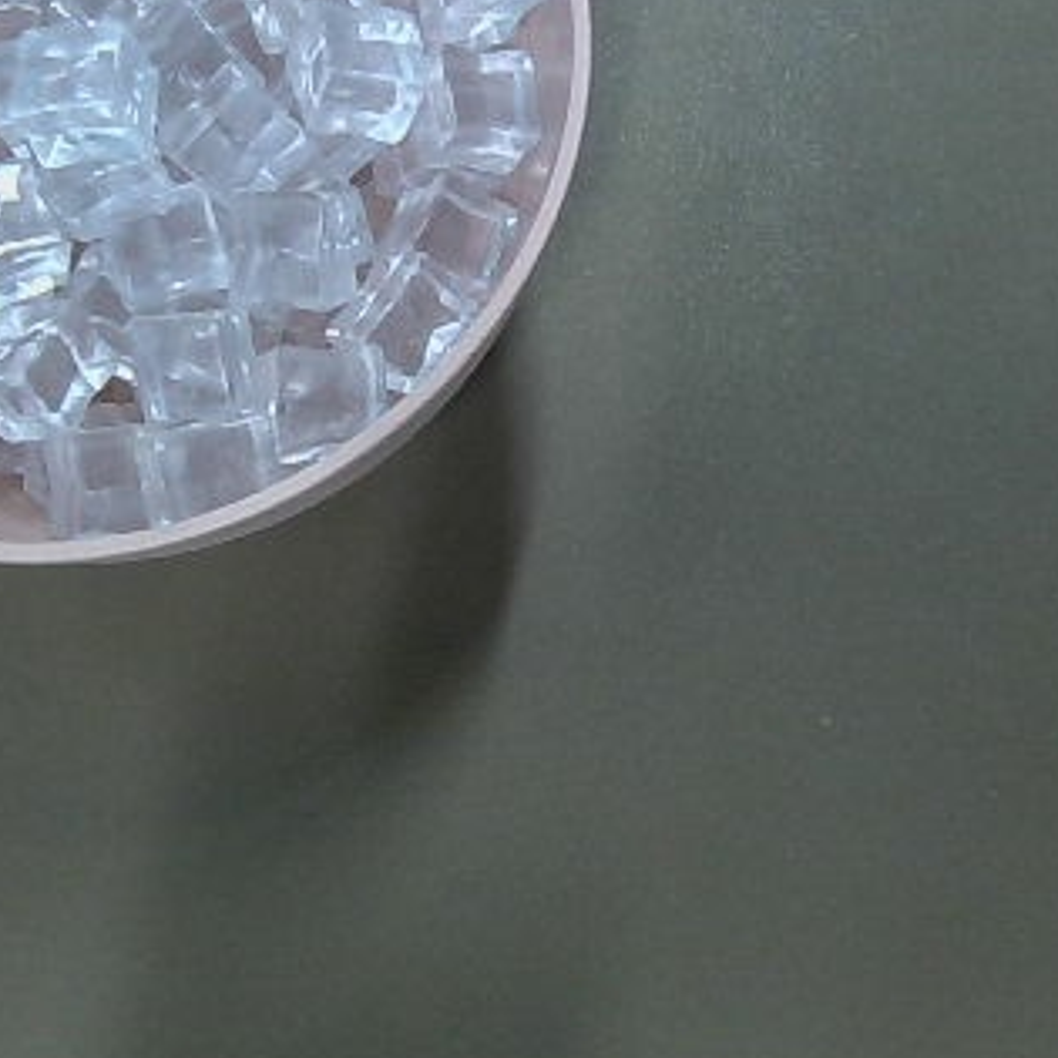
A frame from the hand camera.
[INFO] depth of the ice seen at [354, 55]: 0.333 m
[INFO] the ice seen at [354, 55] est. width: 0.030 m
